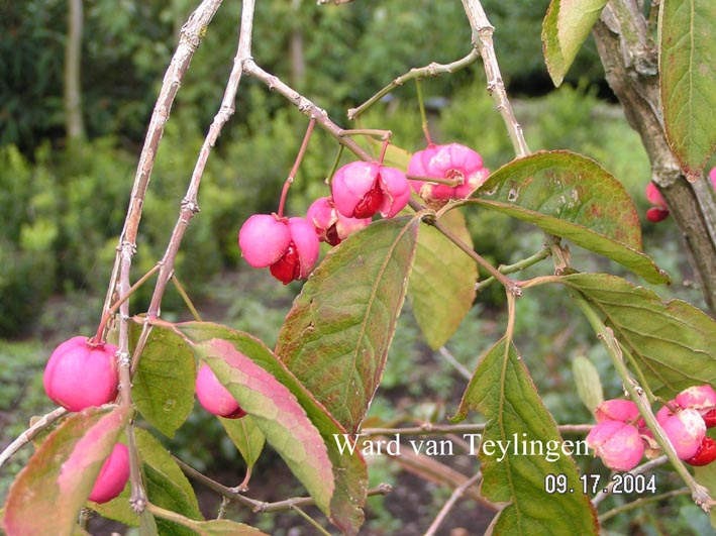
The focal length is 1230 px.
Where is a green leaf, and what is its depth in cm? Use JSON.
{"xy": [350, 317], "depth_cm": 19.5}
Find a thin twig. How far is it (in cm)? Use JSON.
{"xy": [459, 429], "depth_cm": 27.4}
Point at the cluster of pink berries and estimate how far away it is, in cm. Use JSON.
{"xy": [355, 206], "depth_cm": 19.8}
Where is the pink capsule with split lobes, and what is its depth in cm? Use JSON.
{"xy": [448, 171], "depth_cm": 21.8}
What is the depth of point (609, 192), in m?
0.20
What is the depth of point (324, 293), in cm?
19.4
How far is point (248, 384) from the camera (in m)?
0.17
